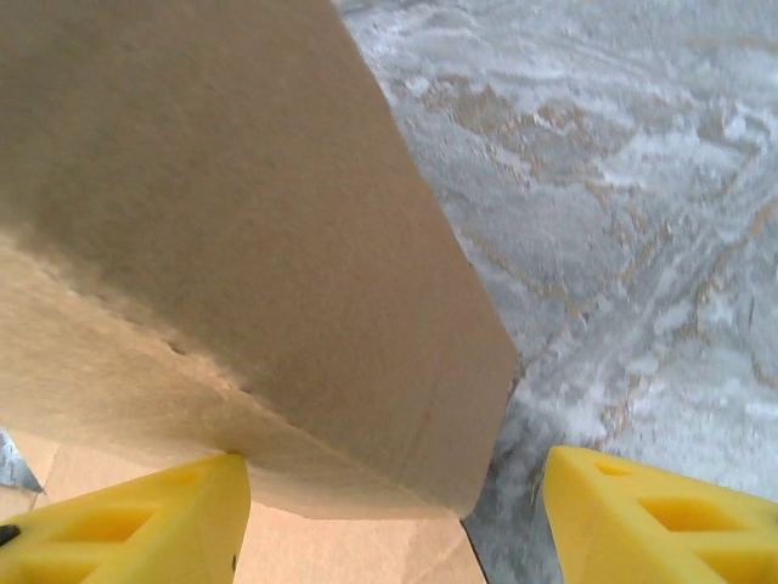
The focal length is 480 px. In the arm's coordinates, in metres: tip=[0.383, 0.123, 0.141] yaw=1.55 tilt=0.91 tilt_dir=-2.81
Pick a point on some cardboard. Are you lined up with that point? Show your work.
Cardboard: at (179, 215)
Where the gripper would land if lowered straight down: (519, 477)
Offset right in the image ≈ 0.001 m
Offset up in the image ≈ 0.026 m
Image right, in the arm's axes = (cos(yaw), sin(yaw)) = (cos(1.55), sin(1.55)) = (0.021, 1.000)
Image up, in the arm's axes = (-sin(yaw), cos(yaw)) = (-1.000, 0.021)
Move = offset right × image right + offset up × image up = 0.001 × (0.021, 1.000) + 0.026 × (-1.000, 0.021) = (-0.026, 0.002) m
New position = tip + move = (0.383, 0.123) + (-0.026, 0.002) = (0.357, 0.125) m
Distance to move = √((-0.026)² + 0.002²) = 0.026 m
Lined up (within 0.02 m)? 0.026 ≥ 0.02, so no
